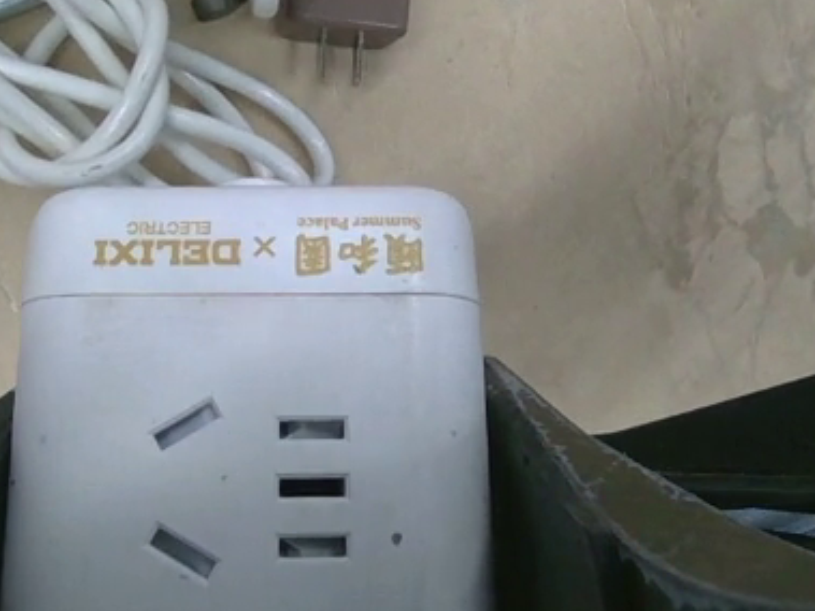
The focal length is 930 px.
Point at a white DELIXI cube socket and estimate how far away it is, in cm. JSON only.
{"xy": [248, 534], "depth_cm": 10.2}
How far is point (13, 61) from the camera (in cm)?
25.6
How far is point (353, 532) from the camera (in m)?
0.103
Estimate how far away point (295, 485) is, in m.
0.104
